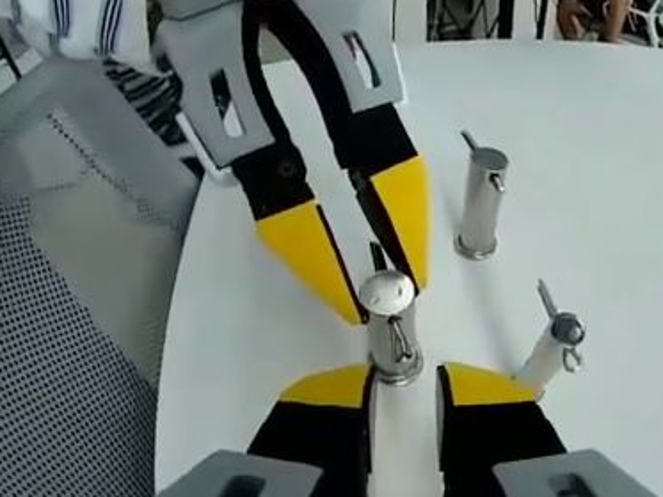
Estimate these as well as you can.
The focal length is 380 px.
What's the distance from my viewpoint to the pin at (390, 320), in millimetres?
125 millimeters.
From where the camera sits, does the spot at (498, 157) lie nearer than the spot at (523, 252)? Write 1 for yes and 0 for no.
1
Does the spot at (471, 11) fall at a range of less than 1000 millimeters from the camera? Write 1 for yes and 0 for no.
0
So how far away from us is the spot at (335, 77) in this picture, in millimetres?
Maybe 127 millimeters.
quick q: the spot at (317, 357) under 370 millimeters from the cam? Write 1 for yes and 0 for no.
1
